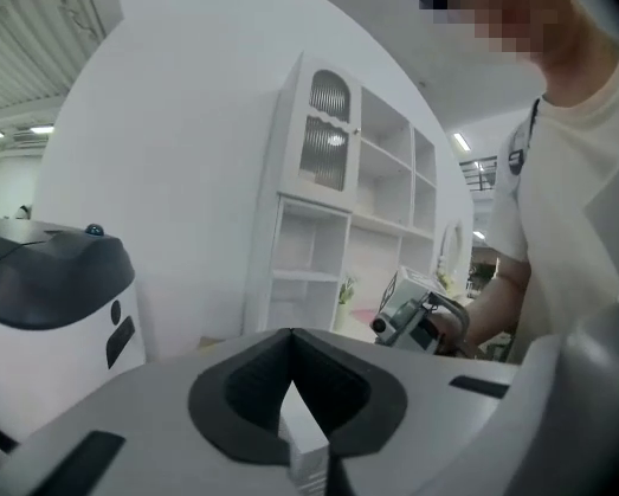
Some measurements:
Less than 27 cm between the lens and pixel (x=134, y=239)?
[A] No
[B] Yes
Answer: [A]
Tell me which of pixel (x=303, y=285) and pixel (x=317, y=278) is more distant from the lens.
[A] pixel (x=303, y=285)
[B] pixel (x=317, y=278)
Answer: [A]
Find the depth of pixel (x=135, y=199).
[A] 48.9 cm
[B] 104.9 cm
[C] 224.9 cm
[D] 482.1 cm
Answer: [A]
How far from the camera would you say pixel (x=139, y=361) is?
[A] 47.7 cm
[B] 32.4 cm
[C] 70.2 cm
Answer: [B]
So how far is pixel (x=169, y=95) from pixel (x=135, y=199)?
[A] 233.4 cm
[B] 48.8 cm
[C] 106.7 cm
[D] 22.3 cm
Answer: [B]
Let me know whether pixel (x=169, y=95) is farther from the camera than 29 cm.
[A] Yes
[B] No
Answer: [A]
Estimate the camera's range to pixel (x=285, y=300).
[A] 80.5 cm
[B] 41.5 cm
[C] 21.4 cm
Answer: [A]
